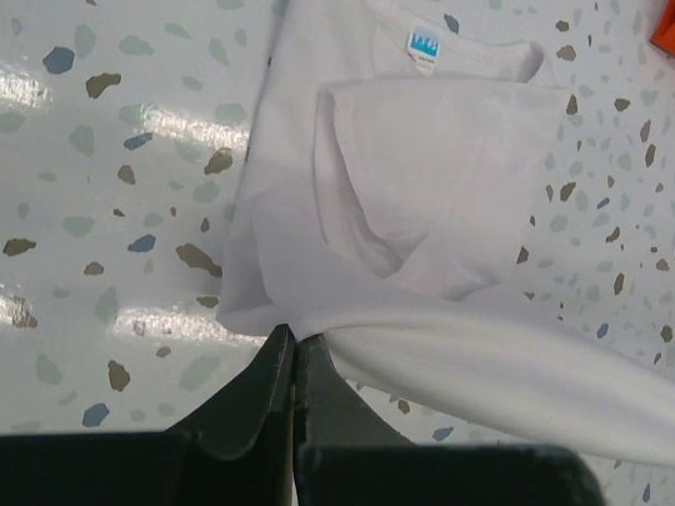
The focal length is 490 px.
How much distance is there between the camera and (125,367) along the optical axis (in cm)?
28.1

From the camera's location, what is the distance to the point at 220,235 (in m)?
0.29

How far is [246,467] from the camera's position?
4.7cm

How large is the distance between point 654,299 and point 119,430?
18.96 inches

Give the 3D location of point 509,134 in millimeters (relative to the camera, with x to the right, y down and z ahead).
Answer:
(129, -89, 369)

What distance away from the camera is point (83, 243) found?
0.26 meters

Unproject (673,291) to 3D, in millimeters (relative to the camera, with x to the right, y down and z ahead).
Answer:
(333, 39, 487)

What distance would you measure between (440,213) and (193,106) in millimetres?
184

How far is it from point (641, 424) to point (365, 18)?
27.2 centimetres

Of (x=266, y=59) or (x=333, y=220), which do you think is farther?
(x=333, y=220)

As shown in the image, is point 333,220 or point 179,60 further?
point 333,220

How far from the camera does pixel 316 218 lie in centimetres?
31.5

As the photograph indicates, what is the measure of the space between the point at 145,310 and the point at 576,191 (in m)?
0.35

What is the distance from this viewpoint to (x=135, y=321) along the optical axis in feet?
0.92

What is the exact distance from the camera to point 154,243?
0.911 feet

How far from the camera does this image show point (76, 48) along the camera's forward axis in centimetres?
24.8

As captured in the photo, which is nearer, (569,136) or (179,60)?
(179,60)

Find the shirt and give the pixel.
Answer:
(418,191)
